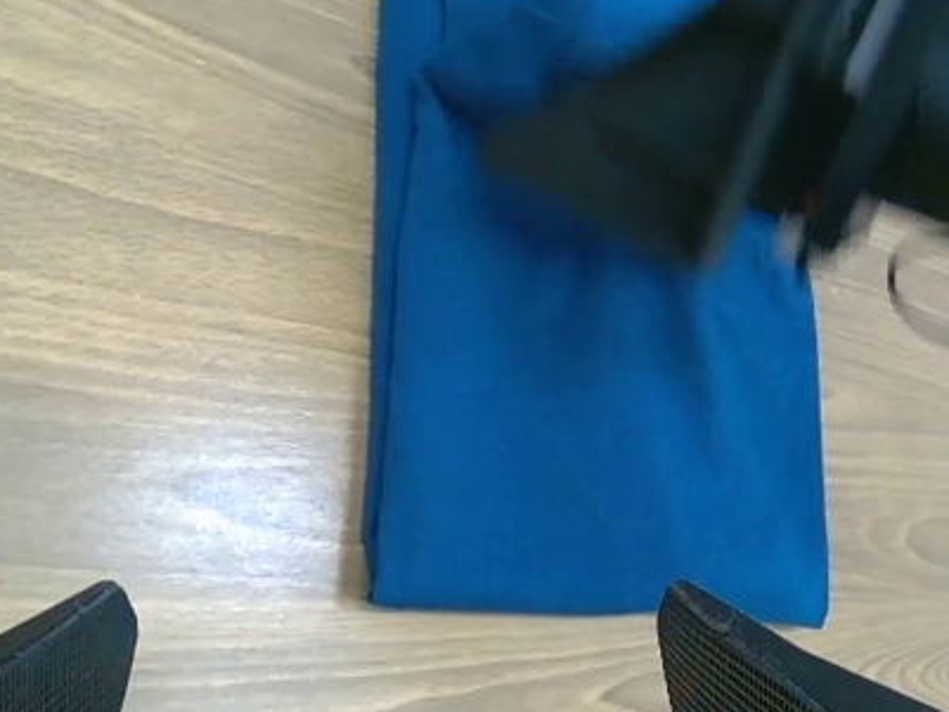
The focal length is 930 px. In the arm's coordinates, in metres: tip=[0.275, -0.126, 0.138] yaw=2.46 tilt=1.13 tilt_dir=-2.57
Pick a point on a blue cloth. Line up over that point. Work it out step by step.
Blue cloth: pixel (595, 412)
Going straight down, the gripper lands at: (151, 620)
Gap right in the image ≈ 0.151 m
Gap up in the image ≈ 0.075 m
Image right, in the arm's axes = (cos(yaw), sin(yaw)) = (cos(2.46), sin(2.46)) = (-0.777, 0.630)
Image up, in the arm's axes = (-sin(yaw), cos(yaw)) = (-0.630, -0.777)
Move = gap right × image right + gap up × image up = 0.151 × (-0.777, 0.630) + 0.075 × (-0.630, -0.777) = (-0.165, 0.037) m
Target = tip + move = (0.275, -0.126) + (-0.165, 0.037) = (0.110, -0.089) m
Distance to move = √((-0.165)² + 0.037²) = 0.169 m
Already lined up (within 0.02 m)? 0.169 ≥ 0.02, so no
